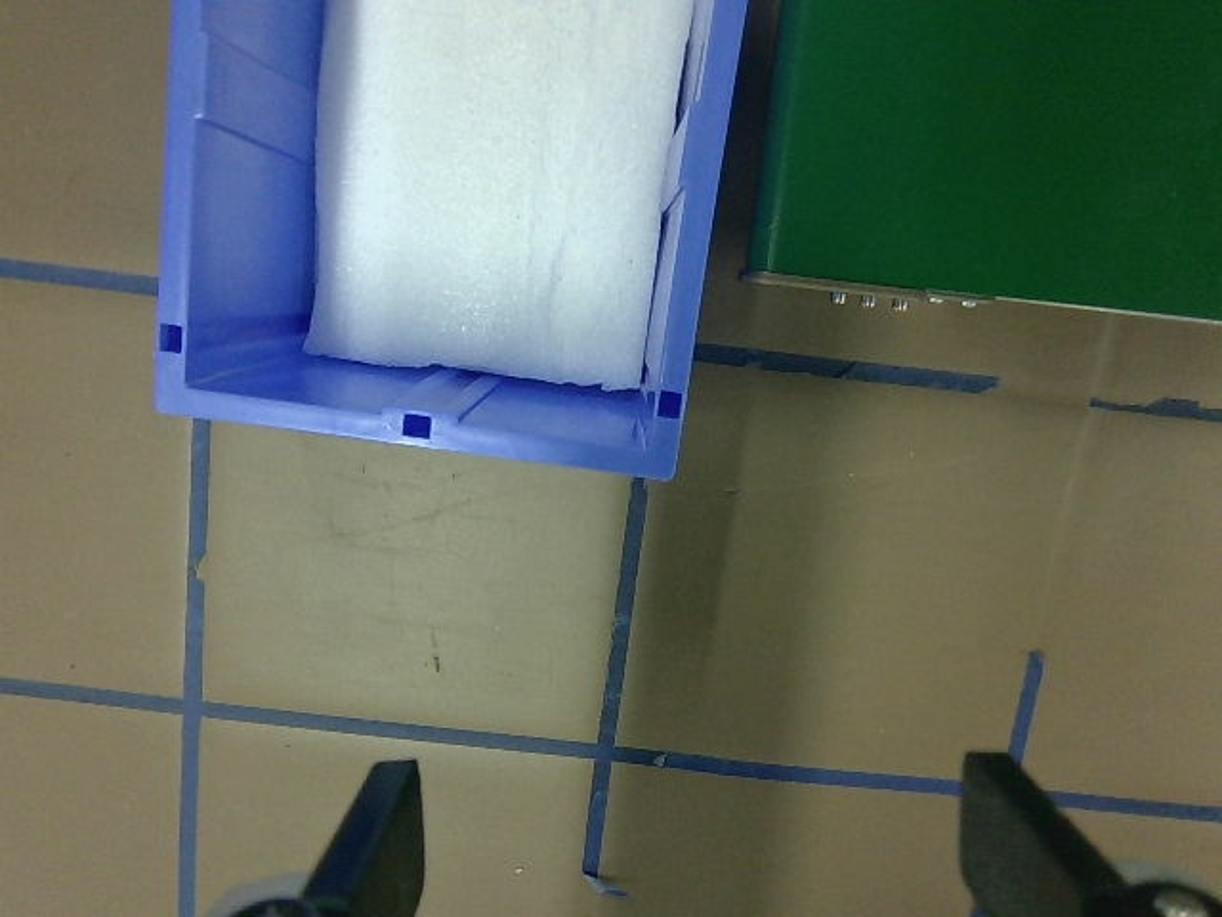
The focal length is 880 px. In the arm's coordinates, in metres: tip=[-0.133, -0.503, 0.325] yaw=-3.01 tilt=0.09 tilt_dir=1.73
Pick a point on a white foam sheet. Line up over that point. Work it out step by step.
White foam sheet: pixel (493, 132)
Spot straight below the gripper: (637, 453)
Gap right in the picture: about -0.070 m
Gap up in the picture: about 0.161 m
Picture right, in the arm's axes = (cos(yaw), sin(yaw)) = (cos(-3.01), sin(-3.01)) = (-0.991, -0.131)
Picture up, in the arm's axes = (-sin(yaw), cos(yaw)) = (0.131, -0.991)
Move = gap right * picture right + gap up * picture up = -0.070 * (-0.991, -0.131) + 0.161 * (0.131, -0.991) = (0.090, -0.150) m
Goal = tip + move = (-0.133, -0.503) + (0.090, -0.150) = (-0.043, -0.653) m
Distance to move = sqrt(0.090^2 + (-0.150)^2) = 0.175 m
Already lined up (within 0.02 m)? 0.175 >= 0.02, so no
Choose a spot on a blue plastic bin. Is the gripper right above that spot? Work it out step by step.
Blue plastic bin: pixel (235, 304)
Spot straight below the gripper: (637, 453)
Gap right in the picture: about -0.169 m
Gap up in the picture: about 0.082 m
Picture right, in the arm's axes = (cos(yaw), sin(yaw)) = (cos(-3.01), sin(-3.01)) = (-0.991, -0.131)
Picture up, in the arm's axes = (-sin(yaw), cos(yaw)) = (0.131, -0.991)
Move = gap right * picture right + gap up * picture up = -0.169 * (-0.991, -0.131) + 0.082 * (0.131, -0.991) = (0.178, -0.059) m
Goal = tip + move = (-0.133, -0.503) + (0.178, -0.059) = (0.045, -0.562) m
Distance to move = sqrt(0.178^2 + (-0.059)^2) = 0.188 m
Lined up (within 0.02 m)? 0.188 >= 0.02, so no
